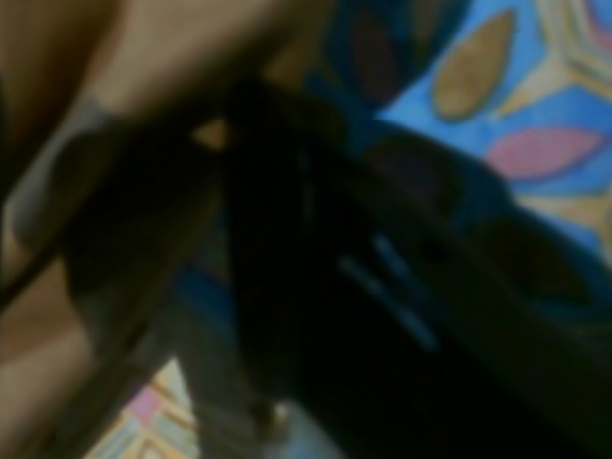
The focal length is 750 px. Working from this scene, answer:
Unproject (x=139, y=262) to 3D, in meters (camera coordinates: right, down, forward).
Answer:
(-0.029, 0.006, 0.128)

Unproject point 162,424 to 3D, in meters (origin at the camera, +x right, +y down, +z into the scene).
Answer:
(-0.029, 0.039, 0.149)

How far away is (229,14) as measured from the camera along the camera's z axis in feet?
0.379

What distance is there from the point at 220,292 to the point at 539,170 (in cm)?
5.5

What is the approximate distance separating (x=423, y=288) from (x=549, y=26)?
0.072m

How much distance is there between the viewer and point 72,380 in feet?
0.433

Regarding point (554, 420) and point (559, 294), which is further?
point (559, 294)

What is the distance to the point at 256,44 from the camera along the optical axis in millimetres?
117

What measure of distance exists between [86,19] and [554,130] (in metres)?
0.081

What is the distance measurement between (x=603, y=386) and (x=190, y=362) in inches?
3.41

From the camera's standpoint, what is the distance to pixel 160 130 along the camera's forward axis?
0.400 ft

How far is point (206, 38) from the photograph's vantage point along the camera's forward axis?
116mm

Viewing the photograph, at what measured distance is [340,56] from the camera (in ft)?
0.450

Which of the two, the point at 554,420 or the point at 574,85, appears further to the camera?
the point at 574,85

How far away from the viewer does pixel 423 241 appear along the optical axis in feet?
0.273

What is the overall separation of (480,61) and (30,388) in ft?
0.314

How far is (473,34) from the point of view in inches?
5.31

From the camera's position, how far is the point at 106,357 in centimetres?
13.5

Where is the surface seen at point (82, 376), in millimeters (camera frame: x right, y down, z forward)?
(-41, 27, 133)
